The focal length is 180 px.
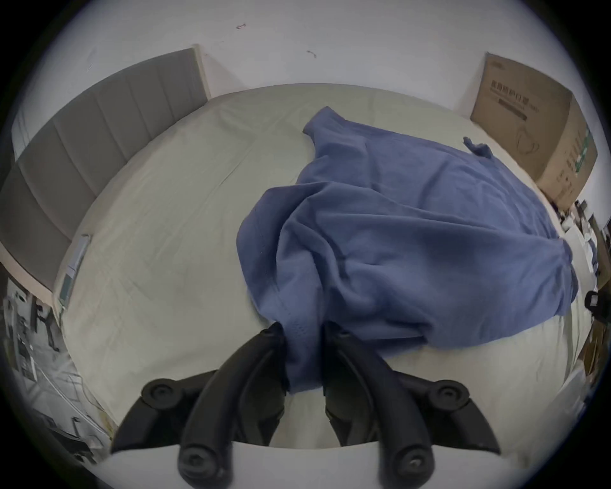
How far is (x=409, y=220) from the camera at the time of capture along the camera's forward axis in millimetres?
157

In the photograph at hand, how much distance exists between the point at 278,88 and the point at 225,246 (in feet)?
2.724

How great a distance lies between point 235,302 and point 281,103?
52.2 cm

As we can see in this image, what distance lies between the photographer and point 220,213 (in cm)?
17.7

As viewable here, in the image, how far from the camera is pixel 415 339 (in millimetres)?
127

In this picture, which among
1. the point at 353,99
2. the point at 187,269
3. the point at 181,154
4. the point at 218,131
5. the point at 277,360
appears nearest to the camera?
the point at 277,360

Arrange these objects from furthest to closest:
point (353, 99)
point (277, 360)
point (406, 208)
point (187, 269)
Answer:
point (353, 99)
point (406, 208)
point (187, 269)
point (277, 360)

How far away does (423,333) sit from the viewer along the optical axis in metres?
0.125

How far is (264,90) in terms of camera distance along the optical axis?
1.948ft

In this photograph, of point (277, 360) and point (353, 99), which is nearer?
point (277, 360)

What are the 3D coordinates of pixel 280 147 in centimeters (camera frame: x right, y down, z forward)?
(-3.9, -14.6, 24.4)

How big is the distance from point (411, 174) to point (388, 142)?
90 millimetres

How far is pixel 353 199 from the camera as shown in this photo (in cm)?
18.0

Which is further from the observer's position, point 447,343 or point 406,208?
point 406,208

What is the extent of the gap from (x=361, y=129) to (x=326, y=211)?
0.611 feet

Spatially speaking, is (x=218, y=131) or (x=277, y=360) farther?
(x=218, y=131)

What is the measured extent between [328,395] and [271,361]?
53 millimetres

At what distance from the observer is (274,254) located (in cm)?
15.5

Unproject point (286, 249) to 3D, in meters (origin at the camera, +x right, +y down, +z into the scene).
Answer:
(-0.016, 0.003, 0.148)

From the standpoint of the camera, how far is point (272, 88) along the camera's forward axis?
0.604m

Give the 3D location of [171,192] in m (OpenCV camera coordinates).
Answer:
(-0.200, -0.079, 0.213)

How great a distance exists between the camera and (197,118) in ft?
1.458

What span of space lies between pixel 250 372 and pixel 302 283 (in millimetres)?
71
